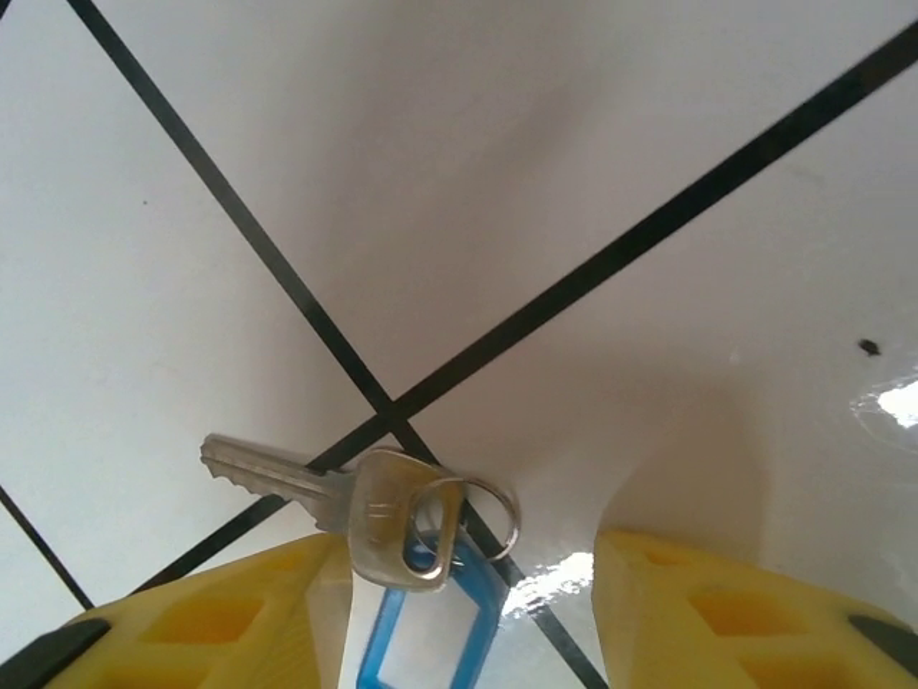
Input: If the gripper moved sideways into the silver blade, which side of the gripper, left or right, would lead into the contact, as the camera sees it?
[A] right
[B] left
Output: [B] left
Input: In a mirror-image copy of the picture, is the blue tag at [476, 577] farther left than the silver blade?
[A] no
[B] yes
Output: [B] yes
